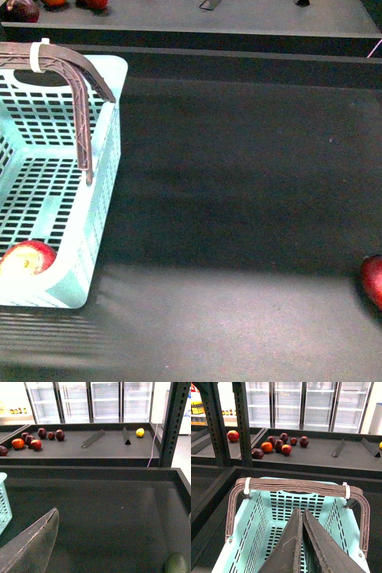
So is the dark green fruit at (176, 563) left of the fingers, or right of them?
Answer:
right
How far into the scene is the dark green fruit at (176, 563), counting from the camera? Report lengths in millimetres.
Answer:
425
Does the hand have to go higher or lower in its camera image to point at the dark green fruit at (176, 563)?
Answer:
down
